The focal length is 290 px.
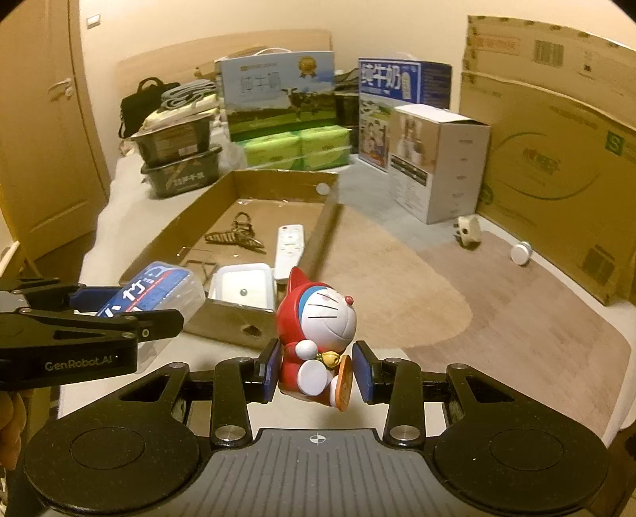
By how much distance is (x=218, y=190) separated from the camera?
1.658ft

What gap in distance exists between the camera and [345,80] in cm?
140.5

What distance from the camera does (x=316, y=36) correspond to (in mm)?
1525

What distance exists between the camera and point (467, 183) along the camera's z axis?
469mm

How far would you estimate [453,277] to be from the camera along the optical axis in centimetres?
37.9

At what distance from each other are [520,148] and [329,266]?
37.5 centimetres

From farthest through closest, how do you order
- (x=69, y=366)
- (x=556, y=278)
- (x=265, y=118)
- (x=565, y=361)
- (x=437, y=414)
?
1. (x=265, y=118)
2. (x=556, y=278)
3. (x=565, y=361)
4. (x=437, y=414)
5. (x=69, y=366)

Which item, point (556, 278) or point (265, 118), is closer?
point (556, 278)

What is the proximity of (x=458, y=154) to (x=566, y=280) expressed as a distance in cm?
27.4

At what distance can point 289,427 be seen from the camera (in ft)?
0.765

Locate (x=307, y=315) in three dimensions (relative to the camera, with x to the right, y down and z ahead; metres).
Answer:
(-0.005, 0.025, 0.129)

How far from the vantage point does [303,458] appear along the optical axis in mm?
48

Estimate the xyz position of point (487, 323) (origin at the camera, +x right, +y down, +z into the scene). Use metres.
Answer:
(0.204, 0.075, 0.310)

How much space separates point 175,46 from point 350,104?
4.088 ft

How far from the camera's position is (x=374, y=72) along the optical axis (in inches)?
22.49

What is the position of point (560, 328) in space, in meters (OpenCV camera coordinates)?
(0.319, 0.086, 0.287)

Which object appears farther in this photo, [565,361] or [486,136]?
[486,136]

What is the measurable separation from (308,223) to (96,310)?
14.27 inches

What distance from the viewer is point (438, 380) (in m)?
0.083

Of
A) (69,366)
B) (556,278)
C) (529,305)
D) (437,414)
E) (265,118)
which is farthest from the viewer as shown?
(265,118)

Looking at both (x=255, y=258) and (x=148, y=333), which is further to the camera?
(x=255, y=258)

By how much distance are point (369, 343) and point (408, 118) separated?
0.363 m

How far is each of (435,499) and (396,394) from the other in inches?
1.48
